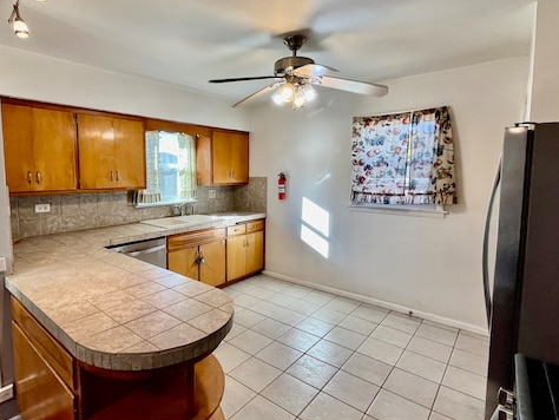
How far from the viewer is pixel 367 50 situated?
248 cm

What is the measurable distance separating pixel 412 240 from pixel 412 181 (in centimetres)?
62

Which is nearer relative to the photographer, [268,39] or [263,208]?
[268,39]

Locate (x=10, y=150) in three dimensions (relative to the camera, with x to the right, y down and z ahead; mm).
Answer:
(-2132, -470, 2136)

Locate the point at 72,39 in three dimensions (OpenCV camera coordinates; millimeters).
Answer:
(-1539, -1264, 2024)

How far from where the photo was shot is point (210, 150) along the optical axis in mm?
3915

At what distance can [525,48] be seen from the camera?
2.57m

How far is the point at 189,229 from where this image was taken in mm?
3268

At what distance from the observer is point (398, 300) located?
353cm

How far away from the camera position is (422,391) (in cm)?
233

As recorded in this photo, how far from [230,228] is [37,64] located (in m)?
2.58

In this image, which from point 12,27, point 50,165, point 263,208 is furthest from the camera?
point 263,208

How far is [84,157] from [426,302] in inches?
145

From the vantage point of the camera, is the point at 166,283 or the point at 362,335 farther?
the point at 362,335

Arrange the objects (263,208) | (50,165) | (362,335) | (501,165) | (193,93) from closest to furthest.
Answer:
(501,165) → (50,165) → (362,335) → (193,93) → (263,208)

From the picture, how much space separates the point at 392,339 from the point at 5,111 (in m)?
3.81

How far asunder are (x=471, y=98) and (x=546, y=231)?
2.06 meters

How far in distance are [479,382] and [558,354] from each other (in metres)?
1.34

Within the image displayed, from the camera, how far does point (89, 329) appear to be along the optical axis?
42.0 inches

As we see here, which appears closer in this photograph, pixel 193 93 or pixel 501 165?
pixel 501 165

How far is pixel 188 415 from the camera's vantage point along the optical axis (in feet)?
3.81

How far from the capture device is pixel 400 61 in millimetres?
2789

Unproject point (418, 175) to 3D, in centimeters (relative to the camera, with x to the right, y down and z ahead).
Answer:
(136, -36, 321)
